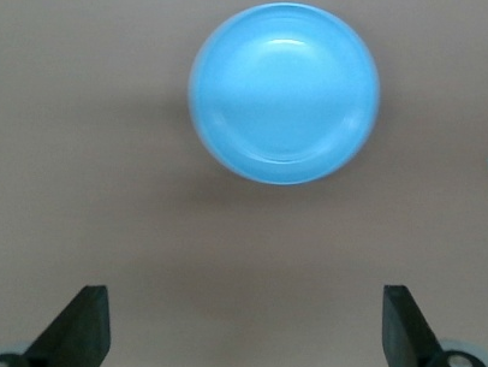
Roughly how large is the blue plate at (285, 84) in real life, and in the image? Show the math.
Real span ~ 20.3 cm
Opposite edges: (189, 93), (379, 93)
Span in the image = 379 - 189 = 190 px
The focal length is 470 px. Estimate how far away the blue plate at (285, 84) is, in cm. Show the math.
Distance from the camera = focal length * real span / span in the image = 470 * 20.3 / 190 = 50.2 cm
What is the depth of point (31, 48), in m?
0.501
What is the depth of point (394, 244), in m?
0.569
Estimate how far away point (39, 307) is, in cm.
56.7
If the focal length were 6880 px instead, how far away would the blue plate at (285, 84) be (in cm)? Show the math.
Distance from the camera = focal length * real span / span in the image = 6880 * 20.3 / 190 = 735.1 cm
